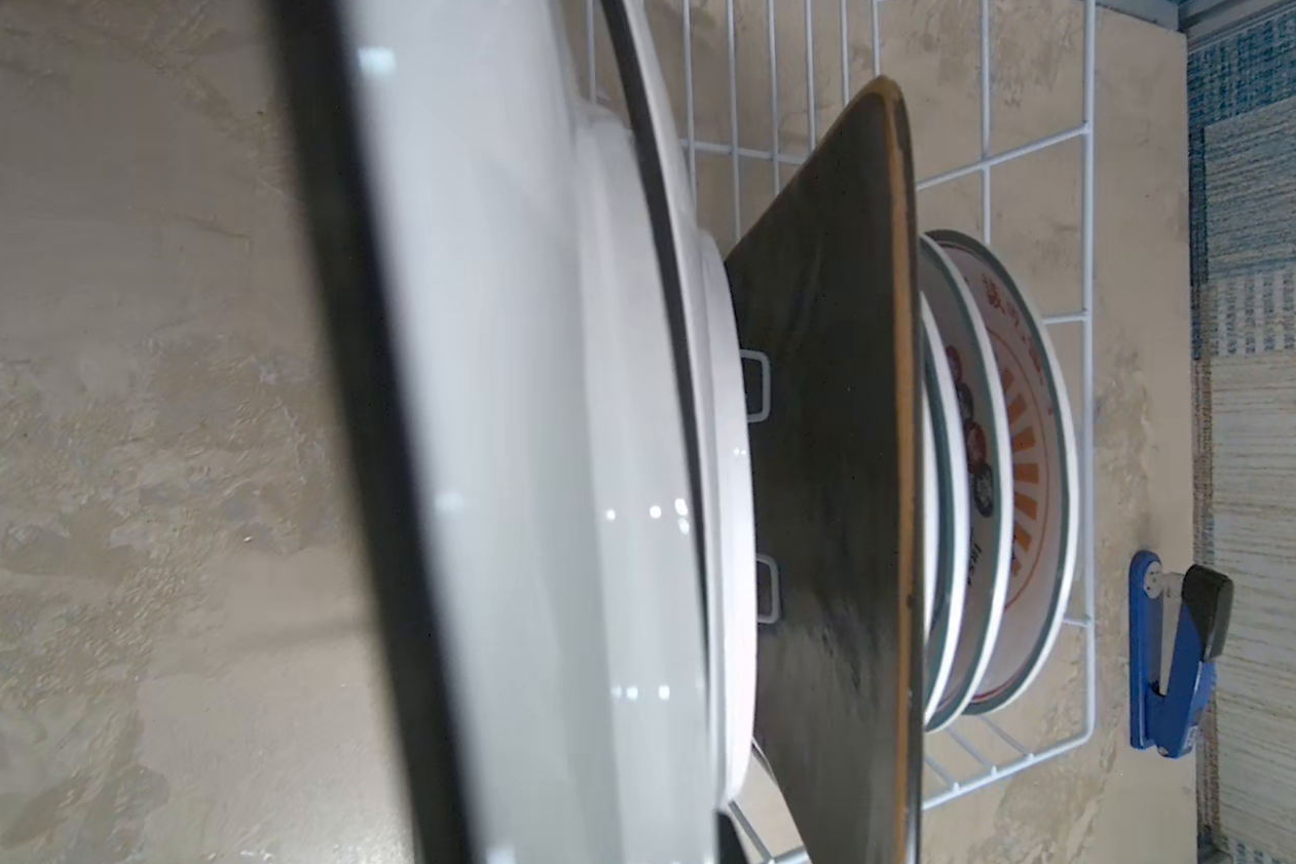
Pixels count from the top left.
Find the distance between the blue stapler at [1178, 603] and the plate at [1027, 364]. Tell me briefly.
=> About 46.2 centimeters.
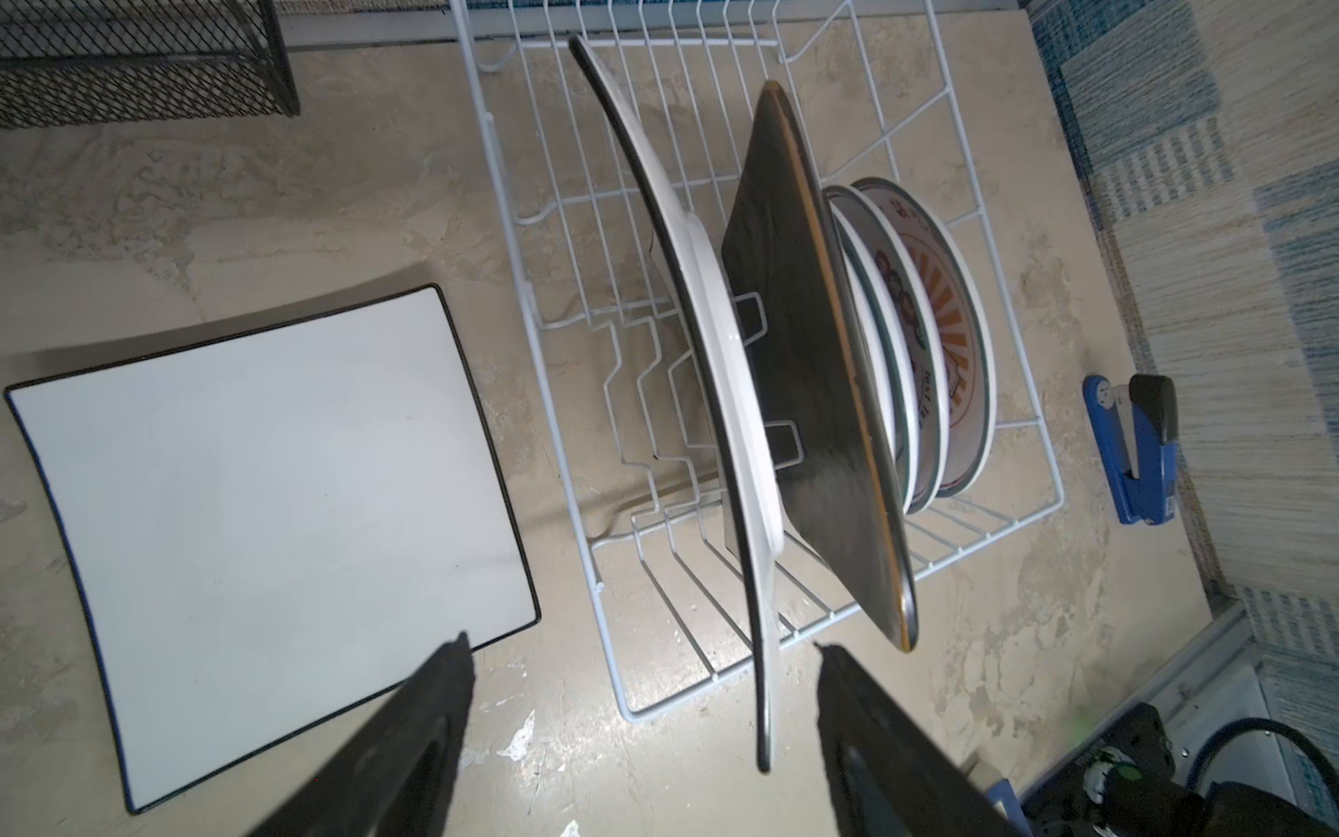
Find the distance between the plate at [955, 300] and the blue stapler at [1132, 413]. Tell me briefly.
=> About 44.9 centimeters.
